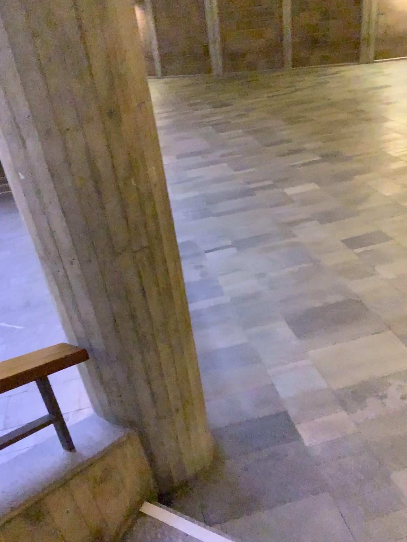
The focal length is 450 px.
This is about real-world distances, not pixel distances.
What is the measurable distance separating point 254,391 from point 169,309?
3.92 ft

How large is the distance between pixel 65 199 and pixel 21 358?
21.6 inches

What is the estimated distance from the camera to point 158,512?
196cm

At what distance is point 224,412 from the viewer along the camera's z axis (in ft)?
8.50

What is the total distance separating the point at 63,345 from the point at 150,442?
2.22 feet

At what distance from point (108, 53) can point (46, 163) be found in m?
0.36

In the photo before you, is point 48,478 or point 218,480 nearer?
point 48,478

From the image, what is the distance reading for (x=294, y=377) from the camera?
2.76 m

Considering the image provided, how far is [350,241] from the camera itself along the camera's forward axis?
4.07m

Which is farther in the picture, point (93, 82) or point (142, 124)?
point (142, 124)

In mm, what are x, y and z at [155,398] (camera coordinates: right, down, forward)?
(-198, 551, 1865)

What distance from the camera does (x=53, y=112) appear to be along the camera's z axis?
4.07 ft

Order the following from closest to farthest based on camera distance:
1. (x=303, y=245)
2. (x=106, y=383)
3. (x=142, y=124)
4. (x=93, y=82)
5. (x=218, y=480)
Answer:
1. (x=93, y=82)
2. (x=142, y=124)
3. (x=106, y=383)
4. (x=218, y=480)
5. (x=303, y=245)

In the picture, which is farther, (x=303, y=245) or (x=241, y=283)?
(x=303, y=245)

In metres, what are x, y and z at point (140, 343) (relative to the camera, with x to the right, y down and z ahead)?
(-0.24, 0.29, 1.69)

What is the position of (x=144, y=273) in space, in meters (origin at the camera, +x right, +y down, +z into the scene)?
(-0.20, 0.03, 1.56)

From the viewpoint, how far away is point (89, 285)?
1.54 metres

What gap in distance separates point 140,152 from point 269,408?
1.75 m

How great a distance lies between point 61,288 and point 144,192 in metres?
0.47

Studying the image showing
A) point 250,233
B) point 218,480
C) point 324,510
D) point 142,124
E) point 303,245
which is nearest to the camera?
point 142,124

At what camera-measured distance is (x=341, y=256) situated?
12.7 ft

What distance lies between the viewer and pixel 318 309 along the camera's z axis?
10.8 ft

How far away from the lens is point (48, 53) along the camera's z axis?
116 cm
